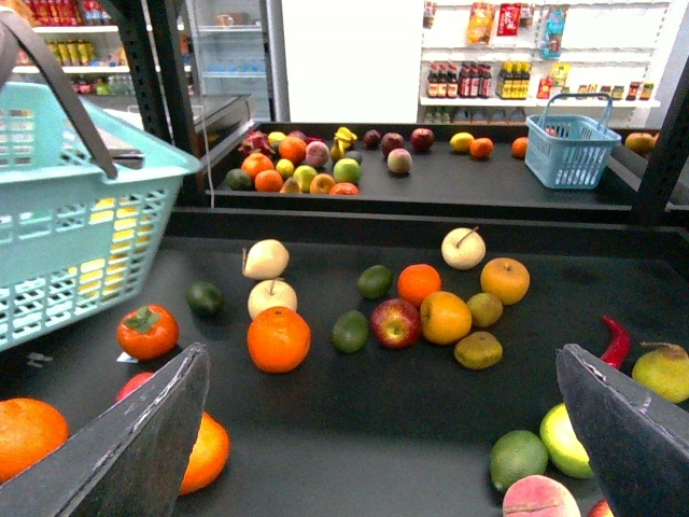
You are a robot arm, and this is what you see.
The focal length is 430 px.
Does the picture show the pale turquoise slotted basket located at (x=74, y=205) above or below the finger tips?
above
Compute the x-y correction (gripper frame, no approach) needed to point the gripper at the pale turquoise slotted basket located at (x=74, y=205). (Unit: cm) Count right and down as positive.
(-26.2, 8.2)
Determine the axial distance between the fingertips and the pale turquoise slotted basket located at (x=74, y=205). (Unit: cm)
29.6
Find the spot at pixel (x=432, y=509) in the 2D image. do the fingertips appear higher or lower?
higher
